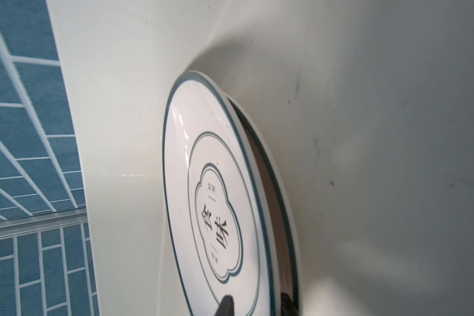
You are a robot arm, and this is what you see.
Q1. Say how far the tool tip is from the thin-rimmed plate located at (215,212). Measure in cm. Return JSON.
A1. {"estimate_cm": 6}

